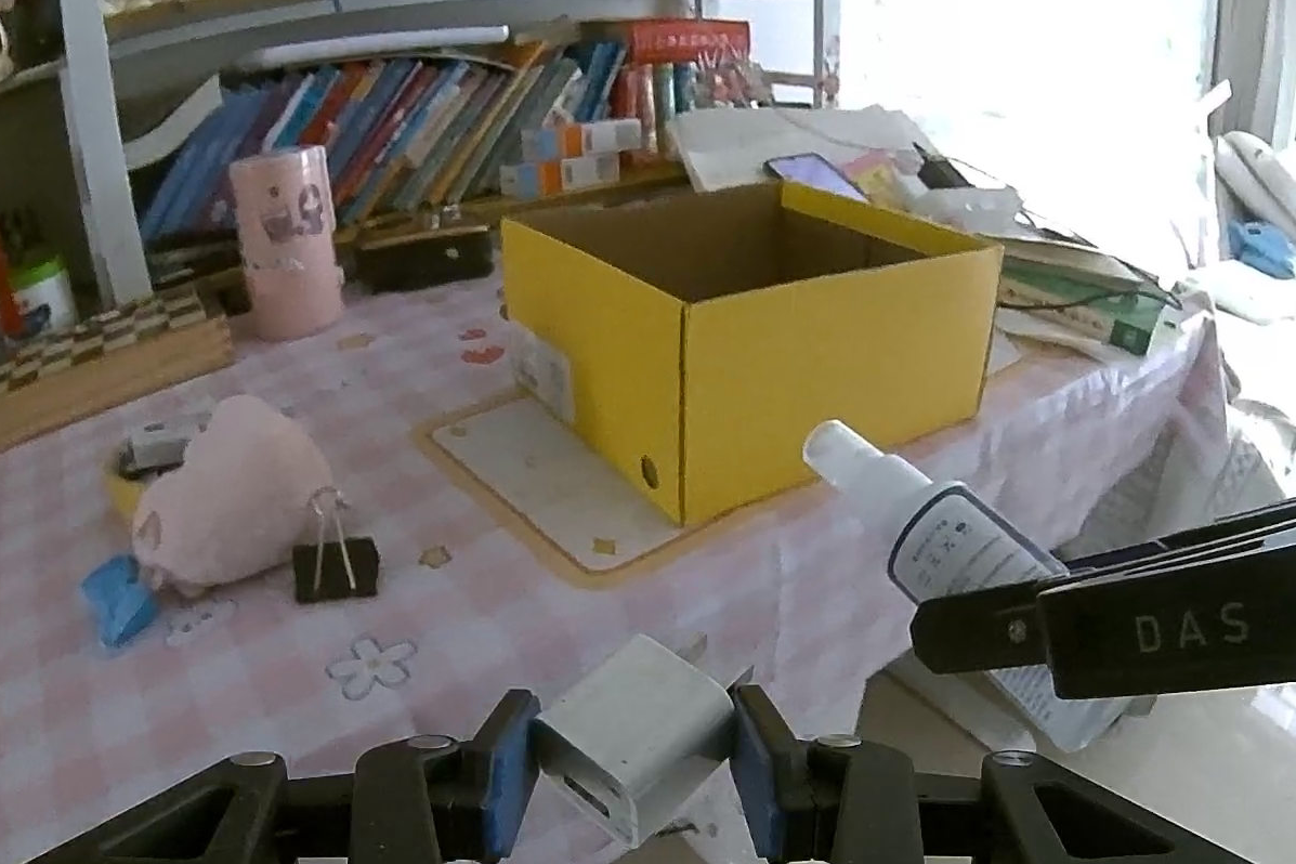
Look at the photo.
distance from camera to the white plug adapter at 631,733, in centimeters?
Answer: roughly 13.5 centimeters
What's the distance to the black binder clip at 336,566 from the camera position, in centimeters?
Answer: roughly 37.6 centimeters
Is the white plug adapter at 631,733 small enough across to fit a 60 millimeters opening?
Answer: yes
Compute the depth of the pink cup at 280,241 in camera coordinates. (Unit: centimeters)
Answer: roughly 62.7 centimeters
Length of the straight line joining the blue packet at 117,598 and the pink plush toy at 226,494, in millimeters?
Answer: roughly 82 millimeters
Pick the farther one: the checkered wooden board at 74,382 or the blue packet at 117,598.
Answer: the checkered wooden board
